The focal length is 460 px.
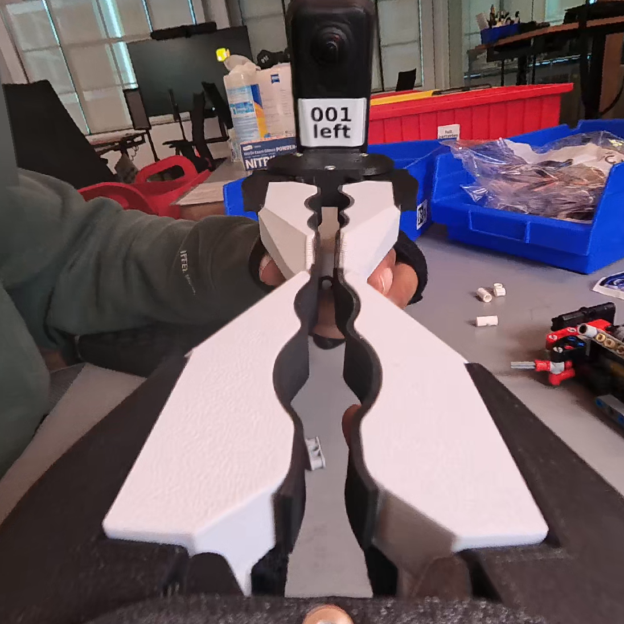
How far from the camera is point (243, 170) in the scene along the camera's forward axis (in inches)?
45.30

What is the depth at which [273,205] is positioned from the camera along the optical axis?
0.207 metres

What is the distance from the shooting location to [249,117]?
1160 millimetres

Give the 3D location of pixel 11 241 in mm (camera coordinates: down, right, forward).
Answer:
(-55, -233, 368)

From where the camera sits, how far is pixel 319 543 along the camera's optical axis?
0.705 ft

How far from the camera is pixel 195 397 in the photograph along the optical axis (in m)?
0.087

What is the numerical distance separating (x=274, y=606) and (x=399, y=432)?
35 mm

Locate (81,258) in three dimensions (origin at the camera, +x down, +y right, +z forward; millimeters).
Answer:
(-46, -199, 407)

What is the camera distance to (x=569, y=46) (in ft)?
10.341

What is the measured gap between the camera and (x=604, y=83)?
308.3cm

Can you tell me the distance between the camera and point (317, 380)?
13.26 inches

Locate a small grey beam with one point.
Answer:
[315, 452]
